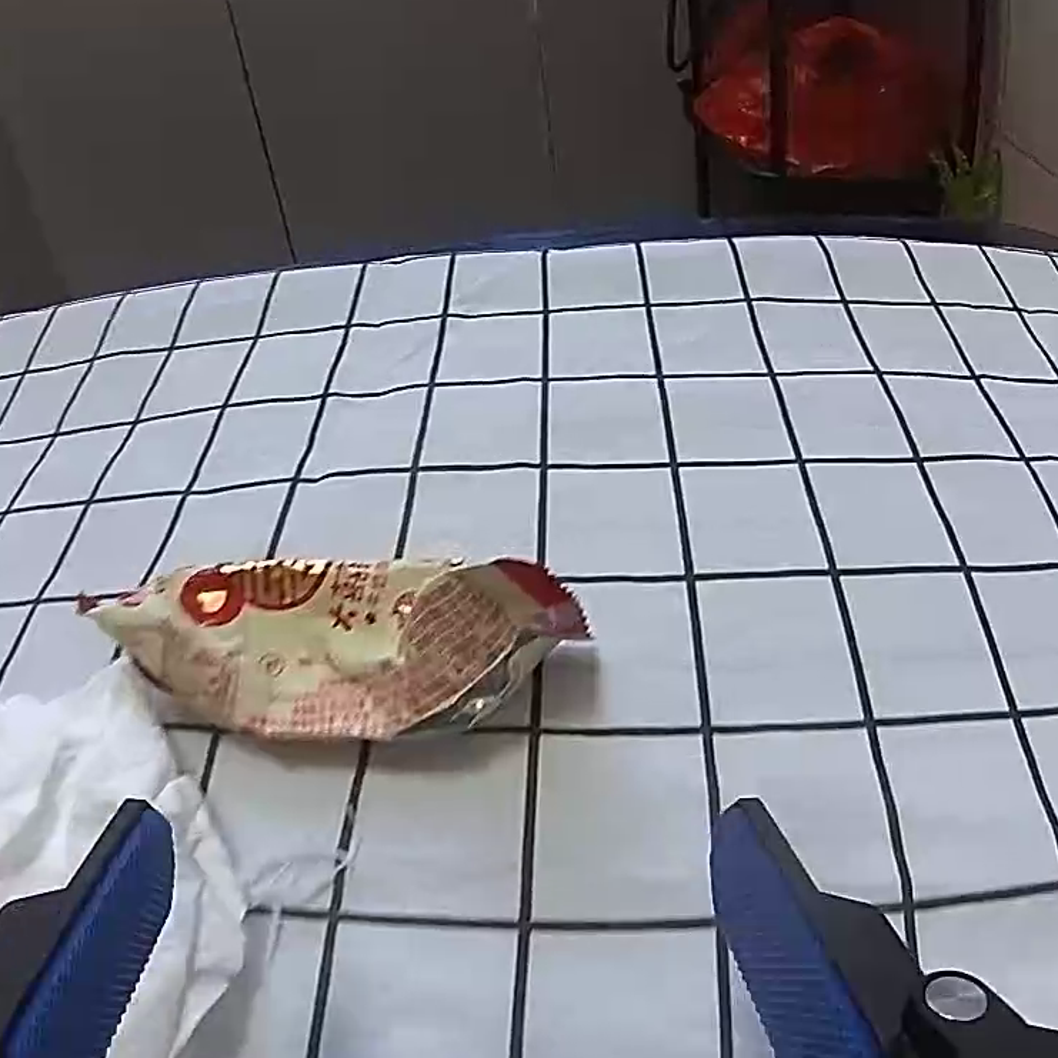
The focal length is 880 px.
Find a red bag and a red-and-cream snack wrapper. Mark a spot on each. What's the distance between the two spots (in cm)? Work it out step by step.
Red bag: at (824, 93), depth ≈ 57.1 cm
Red-and-cream snack wrapper: at (353, 643), depth ≈ 21.1 cm
Offset in the image plane ≈ 53.8 cm
Depth offset = 57.1 − 21.1 = 36.0 cm
Distance = √(offset in the image plane² + depth offset²) = √(53.8² + 36.0²) = 64.7 cm
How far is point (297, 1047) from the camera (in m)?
0.157
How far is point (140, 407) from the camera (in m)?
0.329
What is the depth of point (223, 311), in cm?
36.0
